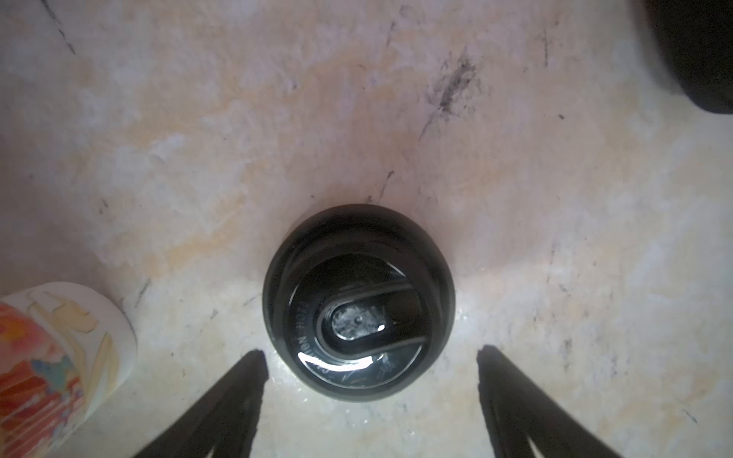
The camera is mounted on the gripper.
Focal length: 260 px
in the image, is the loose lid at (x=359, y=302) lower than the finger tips no
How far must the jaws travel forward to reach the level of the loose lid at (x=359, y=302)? about 0.018 m
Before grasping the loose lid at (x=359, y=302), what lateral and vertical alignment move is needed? left by 0.005 m / up by 0.015 m
